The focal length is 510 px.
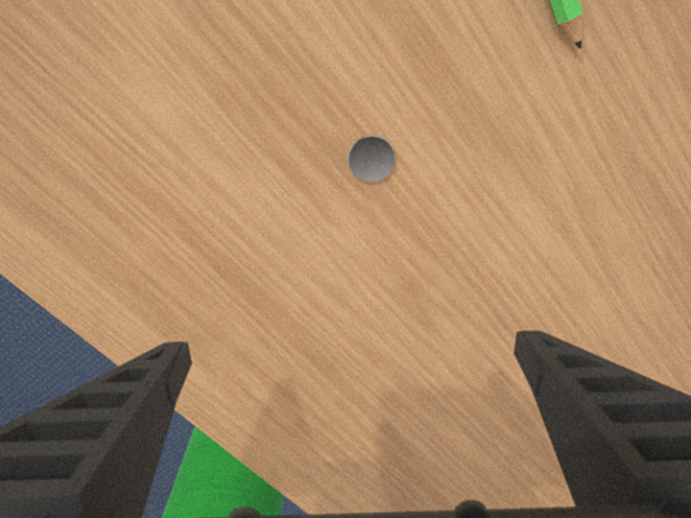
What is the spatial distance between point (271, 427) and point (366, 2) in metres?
0.20

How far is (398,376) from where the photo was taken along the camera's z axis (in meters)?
0.25

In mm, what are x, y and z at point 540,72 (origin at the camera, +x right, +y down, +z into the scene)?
(70, -67, 183)

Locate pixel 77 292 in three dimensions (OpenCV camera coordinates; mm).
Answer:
(-119, 15, 225)

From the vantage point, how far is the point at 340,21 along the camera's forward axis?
0.577ft

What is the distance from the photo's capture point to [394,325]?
0.763 feet

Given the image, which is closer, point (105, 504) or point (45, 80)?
point (105, 504)

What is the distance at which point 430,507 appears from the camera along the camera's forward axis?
288mm

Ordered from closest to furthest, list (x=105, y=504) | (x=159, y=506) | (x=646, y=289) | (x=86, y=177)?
(x=105, y=504) < (x=86, y=177) < (x=646, y=289) < (x=159, y=506)

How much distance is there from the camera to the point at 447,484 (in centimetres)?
28.0

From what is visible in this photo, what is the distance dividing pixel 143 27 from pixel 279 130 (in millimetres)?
58

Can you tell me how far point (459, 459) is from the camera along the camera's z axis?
27.1 centimetres

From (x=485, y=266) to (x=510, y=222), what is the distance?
0.86 inches

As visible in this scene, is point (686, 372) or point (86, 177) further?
point (686, 372)

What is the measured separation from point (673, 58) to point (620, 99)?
0.068 feet

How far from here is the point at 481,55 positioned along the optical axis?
7.11 inches

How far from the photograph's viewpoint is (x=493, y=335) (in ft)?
0.77
